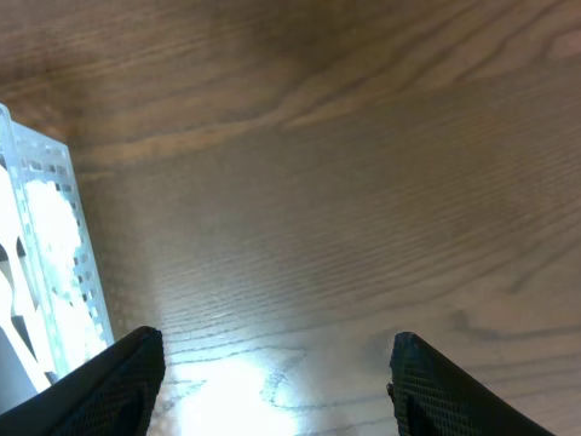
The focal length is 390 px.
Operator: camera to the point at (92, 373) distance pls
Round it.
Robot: Estimated at 7 centimetres.
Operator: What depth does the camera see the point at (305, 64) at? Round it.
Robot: Looks like 31 centimetres.
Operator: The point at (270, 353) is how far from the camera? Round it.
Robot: Around 32 centimetres.
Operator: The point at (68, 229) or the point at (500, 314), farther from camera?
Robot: The point at (500, 314) is farther.
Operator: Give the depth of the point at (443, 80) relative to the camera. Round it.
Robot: It's about 32 centimetres away.
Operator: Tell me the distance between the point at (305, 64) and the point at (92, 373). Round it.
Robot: Around 29 centimetres, point to point.
